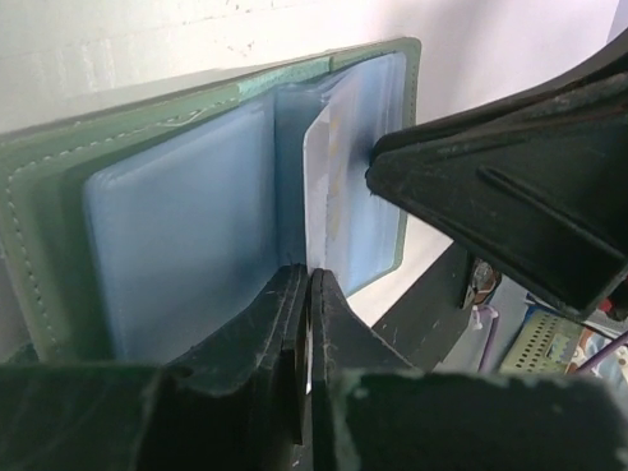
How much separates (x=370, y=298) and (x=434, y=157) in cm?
11.2

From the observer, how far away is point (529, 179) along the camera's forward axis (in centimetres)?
15.0

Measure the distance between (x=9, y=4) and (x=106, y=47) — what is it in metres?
0.02

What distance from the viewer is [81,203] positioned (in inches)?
3.80

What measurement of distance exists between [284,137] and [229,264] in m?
0.04

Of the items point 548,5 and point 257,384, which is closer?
point 257,384

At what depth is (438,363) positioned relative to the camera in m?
0.42

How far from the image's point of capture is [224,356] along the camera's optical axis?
8.0cm

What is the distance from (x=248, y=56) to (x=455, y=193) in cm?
7.7

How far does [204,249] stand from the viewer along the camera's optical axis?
12.2 centimetres

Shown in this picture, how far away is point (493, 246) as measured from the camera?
16.1 cm

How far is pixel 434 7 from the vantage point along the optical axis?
19.4 cm

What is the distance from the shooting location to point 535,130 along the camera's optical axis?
0.14 metres

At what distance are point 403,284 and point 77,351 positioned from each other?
0.21m

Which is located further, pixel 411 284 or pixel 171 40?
pixel 411 284

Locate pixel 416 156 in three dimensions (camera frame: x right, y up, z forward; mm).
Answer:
(32, 25, 156)

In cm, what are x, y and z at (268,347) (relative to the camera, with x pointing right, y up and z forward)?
(-0.8, -1.9, 8.6)

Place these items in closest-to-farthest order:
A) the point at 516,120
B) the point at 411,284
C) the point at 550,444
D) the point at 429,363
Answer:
the point at 550,444 < the point at 516,120 < the point at 411,284 < the point at 429,363

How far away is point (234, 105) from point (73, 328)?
0.06 meters

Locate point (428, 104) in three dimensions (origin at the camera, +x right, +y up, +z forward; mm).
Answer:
(51, 59, 220)

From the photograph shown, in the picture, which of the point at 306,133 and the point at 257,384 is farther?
the point at 306,133

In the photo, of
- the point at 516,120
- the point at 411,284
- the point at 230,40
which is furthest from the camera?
the point at 411,284

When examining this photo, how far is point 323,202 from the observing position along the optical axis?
0.474 feet
